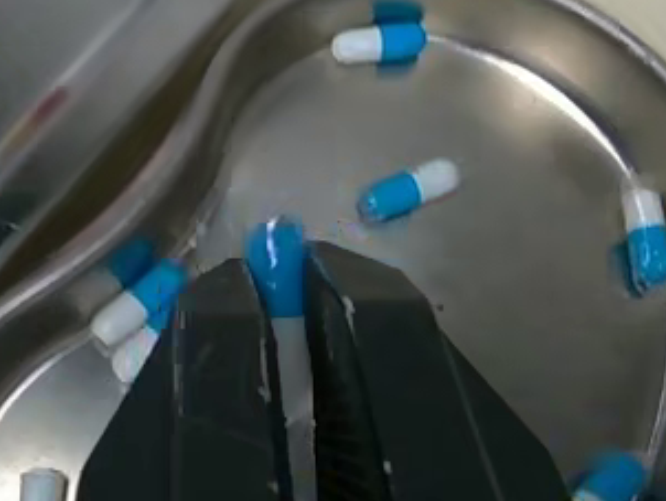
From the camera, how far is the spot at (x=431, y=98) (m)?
0.186 meters
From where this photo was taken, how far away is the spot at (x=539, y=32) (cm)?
18.5 centimeters
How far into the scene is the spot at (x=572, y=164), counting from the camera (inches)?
7.3 inches
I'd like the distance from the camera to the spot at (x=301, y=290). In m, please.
0.095 meters
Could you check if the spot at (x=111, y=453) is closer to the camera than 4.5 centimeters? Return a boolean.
false
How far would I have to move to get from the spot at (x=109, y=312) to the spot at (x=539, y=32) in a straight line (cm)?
10.5 centimeters
